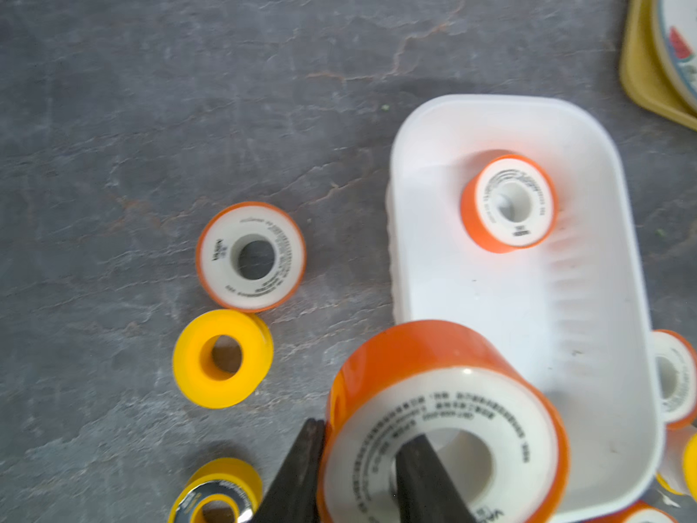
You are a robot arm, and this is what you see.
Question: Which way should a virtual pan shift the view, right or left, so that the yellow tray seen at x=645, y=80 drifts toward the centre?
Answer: right

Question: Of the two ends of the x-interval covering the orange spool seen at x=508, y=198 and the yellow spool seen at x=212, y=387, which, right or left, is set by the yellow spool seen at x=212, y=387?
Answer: left

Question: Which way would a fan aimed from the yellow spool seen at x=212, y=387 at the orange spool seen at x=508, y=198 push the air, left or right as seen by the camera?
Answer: right

